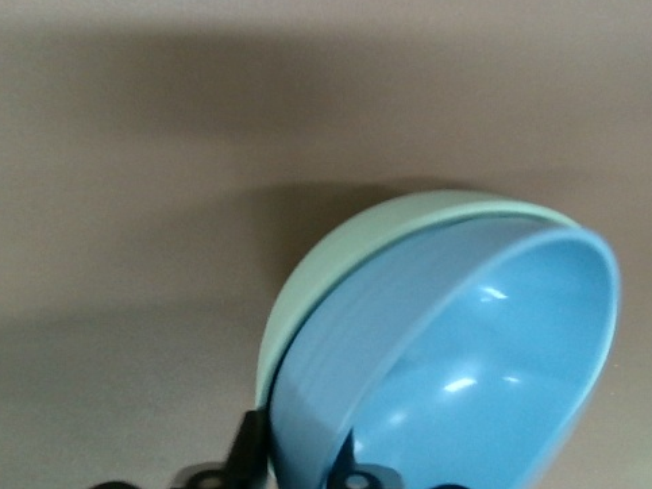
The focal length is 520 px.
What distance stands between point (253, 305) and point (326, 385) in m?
0.09

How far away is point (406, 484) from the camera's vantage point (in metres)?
0.16

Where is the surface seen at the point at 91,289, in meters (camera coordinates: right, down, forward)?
(-0.087, 0.017, 0.194)

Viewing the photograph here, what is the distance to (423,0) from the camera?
0.18m

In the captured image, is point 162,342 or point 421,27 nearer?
point 421,27

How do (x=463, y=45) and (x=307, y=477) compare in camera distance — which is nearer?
(x=307, y=477)

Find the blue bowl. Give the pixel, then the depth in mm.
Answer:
(489, 374), 211 mm

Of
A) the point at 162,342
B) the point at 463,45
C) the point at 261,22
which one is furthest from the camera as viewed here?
the point at 162,342

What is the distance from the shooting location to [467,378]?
8.37 inches

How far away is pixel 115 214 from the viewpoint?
0.603ft

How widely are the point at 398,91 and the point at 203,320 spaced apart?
4.65 inches

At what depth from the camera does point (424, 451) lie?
0.674 feet

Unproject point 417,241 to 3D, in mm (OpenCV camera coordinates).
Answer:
(25, -1, 144)

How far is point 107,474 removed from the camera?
0.24m

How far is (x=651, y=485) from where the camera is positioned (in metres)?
0.38

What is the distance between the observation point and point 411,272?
0.14 metres

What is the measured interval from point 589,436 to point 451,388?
176 mm

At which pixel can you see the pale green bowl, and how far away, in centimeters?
[352, 255], 14.7 centimeters

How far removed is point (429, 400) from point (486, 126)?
112mm
